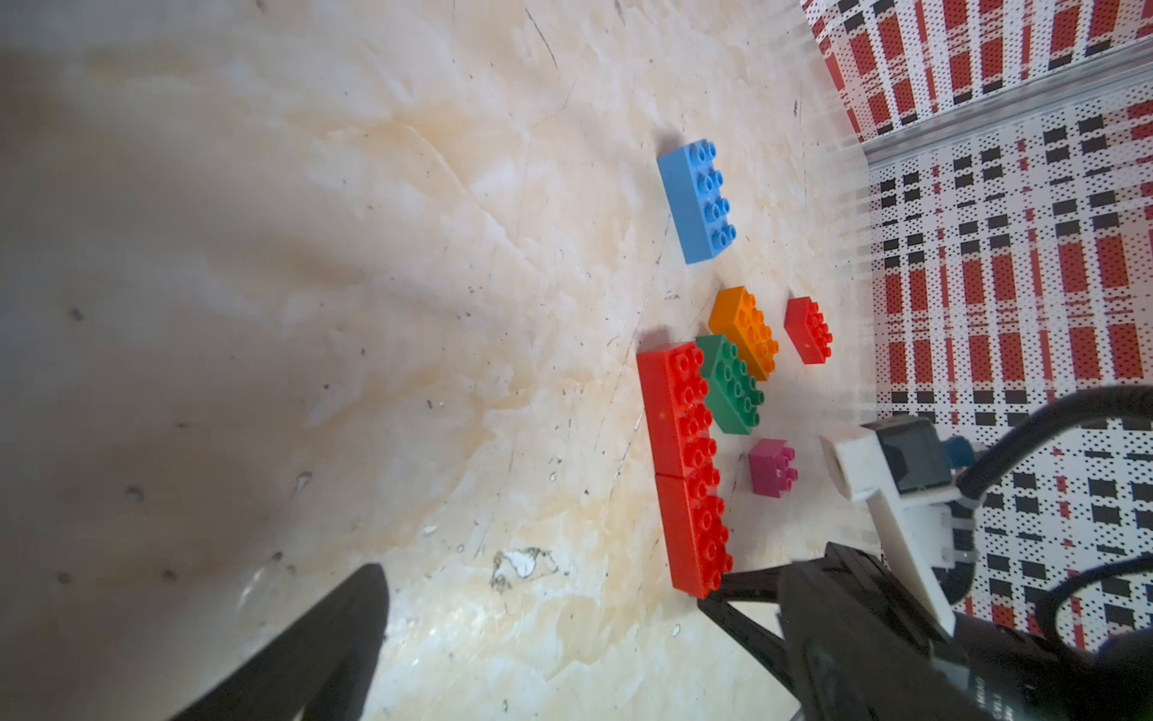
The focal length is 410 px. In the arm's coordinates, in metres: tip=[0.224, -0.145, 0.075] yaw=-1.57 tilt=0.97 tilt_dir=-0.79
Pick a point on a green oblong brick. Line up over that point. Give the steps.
Green oblong brick: at (731, 386)
Spot straight below the gripper: (449, 535)
Offset right in the picture: about 0.170 m
Offset up in the picture: about 0.056 m
Picture right, in the arm's axes = (cos(yaw), sin(yaw)) = (cos(-1.57), sin(-1.57)) = (0.001, -1.000)
Picture up, in the arm's axes = (-sin(yaw), cos(yaw)) = (1.000, 0.001)
Move = offset right * picture right + offset up * picture up = 0.170 * (0.001, -1.000) + 0.056 * (1.000, 0.001) = (0.056, -0.170) m
Target = tip + move = (0.224, -0.145) + (0.056, -0.170) = (0.280, -0.315) m
Distance to move = sqrt(0.056^2 + (-0.170)^2) = 0.179 m
Lined up already (within 0.02 m)? 0.179 >= 0.02, so no
